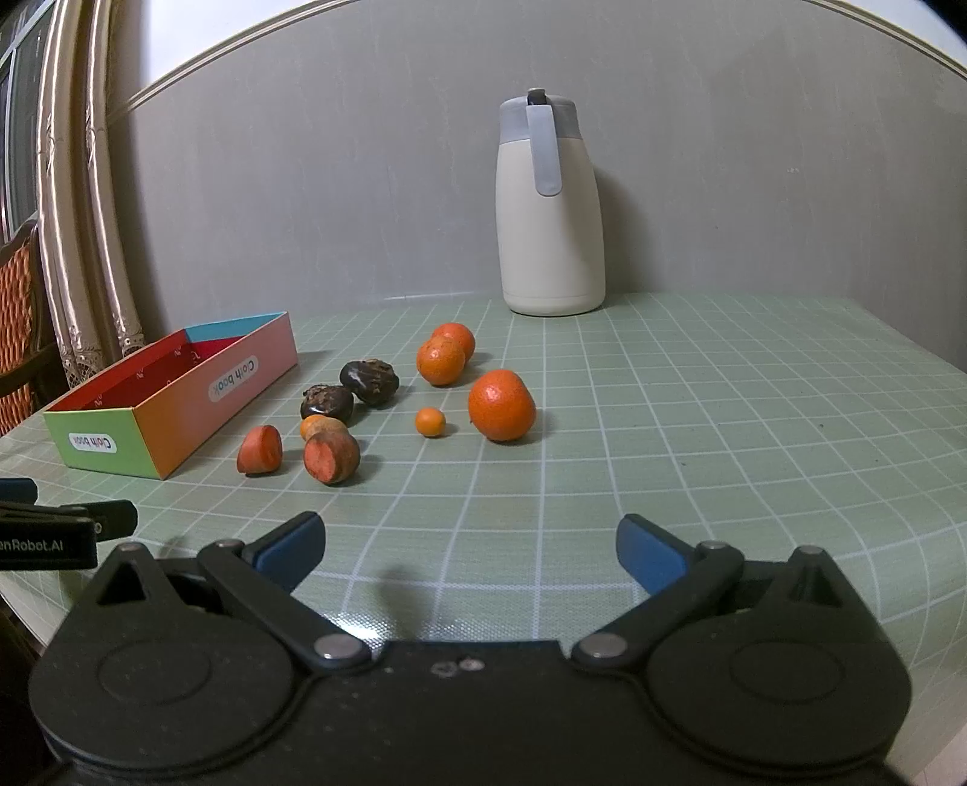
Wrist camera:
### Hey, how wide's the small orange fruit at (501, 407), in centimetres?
4.3 centimetres

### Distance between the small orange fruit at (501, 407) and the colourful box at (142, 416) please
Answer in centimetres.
25.3 centimetres

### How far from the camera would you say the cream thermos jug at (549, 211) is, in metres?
0.471 metres

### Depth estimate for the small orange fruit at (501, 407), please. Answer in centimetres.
26.4 centimetres

